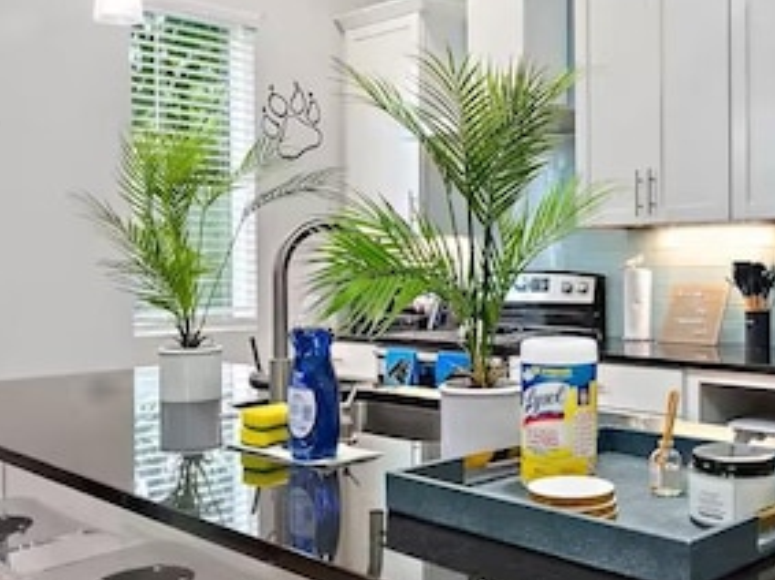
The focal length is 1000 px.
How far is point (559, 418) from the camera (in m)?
1.242
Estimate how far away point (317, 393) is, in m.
1.628
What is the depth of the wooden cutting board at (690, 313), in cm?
386.5
